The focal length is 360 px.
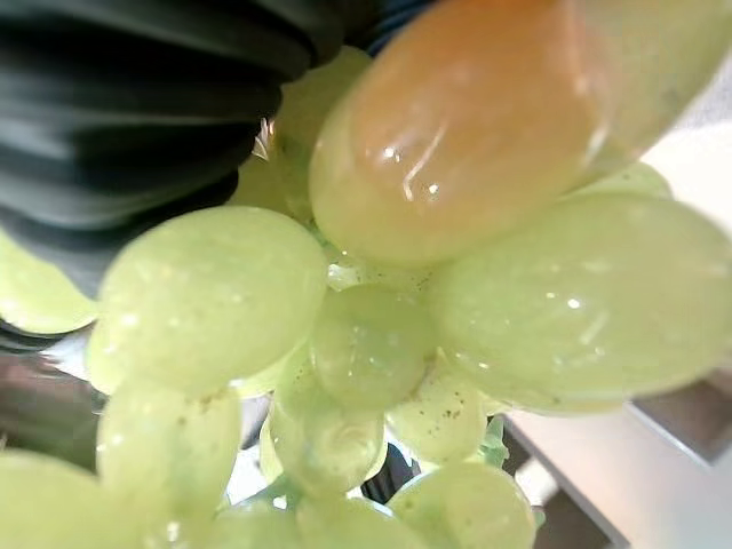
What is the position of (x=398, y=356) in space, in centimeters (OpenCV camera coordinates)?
(0.9, 1.2, 6.8)

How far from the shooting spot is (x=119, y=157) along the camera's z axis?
0.157 ft

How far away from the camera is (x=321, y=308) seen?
0.069 metres

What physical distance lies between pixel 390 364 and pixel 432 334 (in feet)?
0.035

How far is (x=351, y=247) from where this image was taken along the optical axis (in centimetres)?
6.5

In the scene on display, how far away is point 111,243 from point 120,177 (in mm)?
13

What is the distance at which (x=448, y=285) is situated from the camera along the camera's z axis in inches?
2.48

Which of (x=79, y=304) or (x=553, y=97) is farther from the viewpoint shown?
(x=79, y=304)

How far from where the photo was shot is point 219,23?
0.040 meters

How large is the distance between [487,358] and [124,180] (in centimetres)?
6.3

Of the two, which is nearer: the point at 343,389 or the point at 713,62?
the point at 713,62

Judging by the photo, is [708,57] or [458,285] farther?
[458,285]

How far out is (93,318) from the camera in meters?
0.070

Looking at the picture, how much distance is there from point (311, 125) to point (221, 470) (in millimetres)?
59

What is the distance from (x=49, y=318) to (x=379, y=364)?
2.21 inches

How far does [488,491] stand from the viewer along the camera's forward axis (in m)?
0.080

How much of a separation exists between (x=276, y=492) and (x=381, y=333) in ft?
0.106

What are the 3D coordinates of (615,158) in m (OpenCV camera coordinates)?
(0.037, -0.019, 0.050)

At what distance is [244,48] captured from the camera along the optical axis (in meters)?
0.044

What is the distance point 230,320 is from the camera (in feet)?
0.172

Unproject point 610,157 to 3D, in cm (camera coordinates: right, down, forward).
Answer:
(3.6, -1.9, 5.0)
